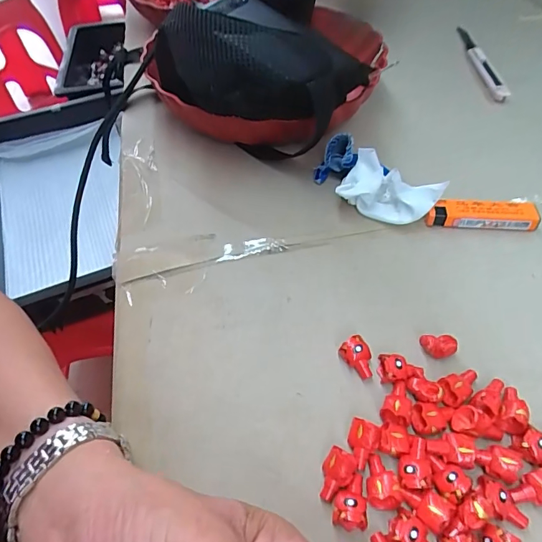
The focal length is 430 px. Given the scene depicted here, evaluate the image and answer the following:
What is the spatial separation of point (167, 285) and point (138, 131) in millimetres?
203

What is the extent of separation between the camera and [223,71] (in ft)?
1.02

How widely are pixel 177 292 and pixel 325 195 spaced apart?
15.1cm

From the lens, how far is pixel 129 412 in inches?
10.41

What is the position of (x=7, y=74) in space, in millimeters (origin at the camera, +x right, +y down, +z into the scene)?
(-994, -742, 1636)

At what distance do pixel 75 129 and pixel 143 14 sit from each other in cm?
29.1

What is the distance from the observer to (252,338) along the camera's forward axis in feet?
0.93

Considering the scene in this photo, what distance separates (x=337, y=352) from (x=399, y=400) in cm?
4.7

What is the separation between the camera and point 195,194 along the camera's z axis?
0.37m

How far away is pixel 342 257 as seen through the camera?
1.069 feet

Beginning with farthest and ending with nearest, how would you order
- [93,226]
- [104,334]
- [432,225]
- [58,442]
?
[93,226]
[104,334]
[432,225]
[58,442]

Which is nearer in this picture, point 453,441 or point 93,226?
point 453,441

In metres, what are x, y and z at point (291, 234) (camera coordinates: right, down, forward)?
(0.016, -0.028, 0.338)

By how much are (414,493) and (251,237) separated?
0.20m

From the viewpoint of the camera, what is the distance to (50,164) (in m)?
0.77

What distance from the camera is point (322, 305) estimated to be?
0.981ft

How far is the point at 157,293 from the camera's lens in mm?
320

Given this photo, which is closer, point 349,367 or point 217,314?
point 349,367

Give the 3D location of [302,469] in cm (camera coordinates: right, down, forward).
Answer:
(1.7, 10.9, 23.8)

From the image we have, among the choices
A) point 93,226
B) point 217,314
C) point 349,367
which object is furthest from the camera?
point 93,226

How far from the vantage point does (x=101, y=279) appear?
544mm

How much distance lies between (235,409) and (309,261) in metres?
0.12

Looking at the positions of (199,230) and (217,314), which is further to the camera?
(199,230)
